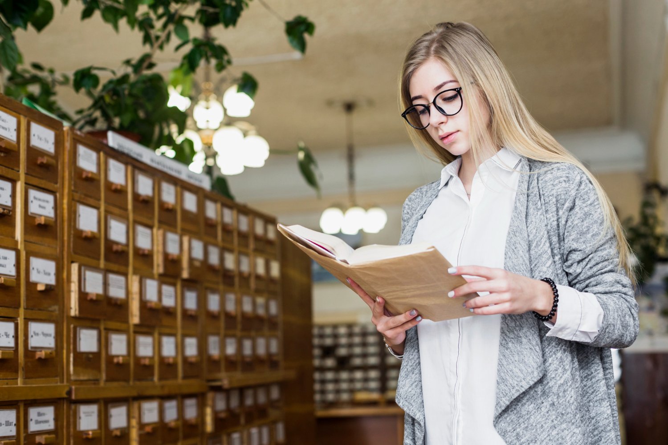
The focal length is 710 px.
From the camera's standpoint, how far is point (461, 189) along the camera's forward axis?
145 centimetres

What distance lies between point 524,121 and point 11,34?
5.33 feet

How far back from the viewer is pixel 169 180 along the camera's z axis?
2.73 m

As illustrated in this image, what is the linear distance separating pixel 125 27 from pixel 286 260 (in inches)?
89.2

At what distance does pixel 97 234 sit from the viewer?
87.1 inches

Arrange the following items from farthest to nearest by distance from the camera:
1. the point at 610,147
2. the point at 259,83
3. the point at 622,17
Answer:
the point at 610,147 > the point at 259,83 > the point at 622,17

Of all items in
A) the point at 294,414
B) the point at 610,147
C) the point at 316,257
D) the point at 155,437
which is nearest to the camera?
the point at 316,257

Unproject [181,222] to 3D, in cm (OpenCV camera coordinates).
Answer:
(-61, 0, 283)

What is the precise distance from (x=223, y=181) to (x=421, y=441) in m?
2.41

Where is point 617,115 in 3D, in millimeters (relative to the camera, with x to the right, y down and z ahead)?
(2866, -1081, 7121)

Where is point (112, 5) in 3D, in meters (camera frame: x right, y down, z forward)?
(-0.86, -0.84, 2.73)

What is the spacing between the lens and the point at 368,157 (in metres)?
8.31

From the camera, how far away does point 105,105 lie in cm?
275

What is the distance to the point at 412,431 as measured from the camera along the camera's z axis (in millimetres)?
1346

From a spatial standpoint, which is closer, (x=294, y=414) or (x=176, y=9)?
(x=176, y=9)

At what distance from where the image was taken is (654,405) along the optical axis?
5.46m

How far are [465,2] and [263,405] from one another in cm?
299

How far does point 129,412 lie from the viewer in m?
2.39

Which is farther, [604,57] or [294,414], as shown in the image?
[604,57]

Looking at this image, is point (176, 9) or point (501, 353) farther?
point (176, 9)

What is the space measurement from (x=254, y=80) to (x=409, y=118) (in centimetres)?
186

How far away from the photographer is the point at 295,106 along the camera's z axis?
22.1ft

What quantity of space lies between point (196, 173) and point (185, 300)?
55 cm
